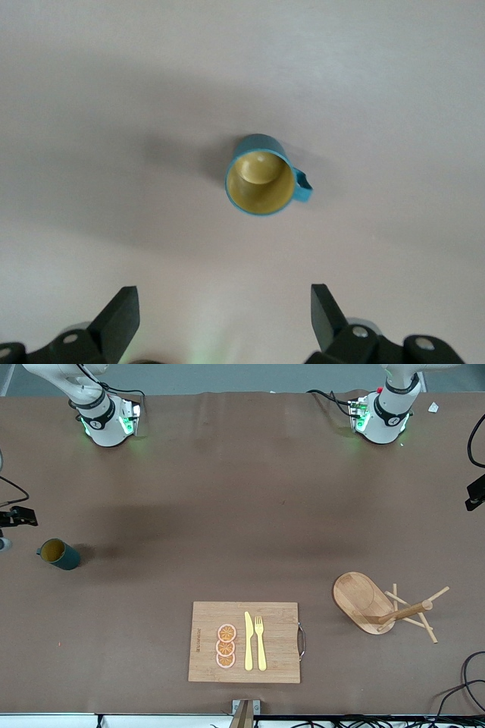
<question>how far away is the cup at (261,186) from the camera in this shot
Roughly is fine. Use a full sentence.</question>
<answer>From where the picture was taken, the cup at (261,186) is about 16 inches away.</answer>
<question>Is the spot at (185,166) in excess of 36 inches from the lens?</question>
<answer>no</answer>
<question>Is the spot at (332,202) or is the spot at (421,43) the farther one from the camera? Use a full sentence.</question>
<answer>Between the spot at (421,43) and the spot at (332,202), the one that lies farther from the camera is the spot at (332,202).</answer>
